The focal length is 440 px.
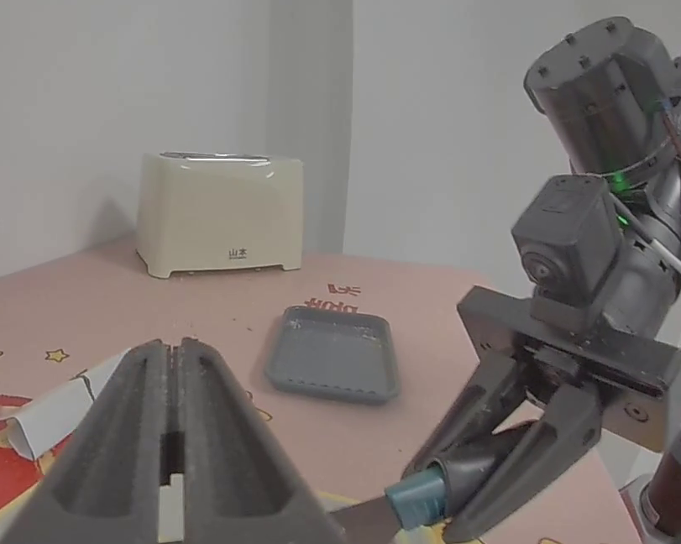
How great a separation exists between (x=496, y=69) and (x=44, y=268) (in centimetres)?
131.2

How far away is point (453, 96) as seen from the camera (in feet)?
4.311

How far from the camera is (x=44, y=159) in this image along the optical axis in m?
0.463

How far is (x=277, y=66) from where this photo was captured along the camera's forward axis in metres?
1.388

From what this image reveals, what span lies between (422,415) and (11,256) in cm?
47.0

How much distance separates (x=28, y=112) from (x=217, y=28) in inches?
25.36

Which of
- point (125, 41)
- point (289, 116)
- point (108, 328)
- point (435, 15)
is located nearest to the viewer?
point (108, 328)

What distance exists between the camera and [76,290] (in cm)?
45.2

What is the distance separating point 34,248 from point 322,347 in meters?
0.378

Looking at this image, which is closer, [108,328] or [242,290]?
[108,328]

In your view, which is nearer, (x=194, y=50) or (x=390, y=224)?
(x=194, y=50)

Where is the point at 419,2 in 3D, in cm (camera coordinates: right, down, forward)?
(29.5, -78.1, 122.9)

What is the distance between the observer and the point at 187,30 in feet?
2.538

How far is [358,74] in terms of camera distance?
1320mm

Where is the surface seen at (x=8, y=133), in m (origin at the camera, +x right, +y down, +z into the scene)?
(-0.374, -0.142, 0.390)

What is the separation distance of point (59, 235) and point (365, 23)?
3.751ft

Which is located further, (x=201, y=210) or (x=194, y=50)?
(x=194, y=50)

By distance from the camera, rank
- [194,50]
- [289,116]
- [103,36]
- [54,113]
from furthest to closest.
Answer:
[289,116] → [194,50] → [103,36] → [54,113]

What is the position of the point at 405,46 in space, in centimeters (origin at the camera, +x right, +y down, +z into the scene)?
(23.4, -65.7, 127.7)

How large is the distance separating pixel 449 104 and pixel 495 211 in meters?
0.350

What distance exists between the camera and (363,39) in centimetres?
128.3

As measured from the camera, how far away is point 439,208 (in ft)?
4.682

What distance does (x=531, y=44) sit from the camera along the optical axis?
1251 millimetres
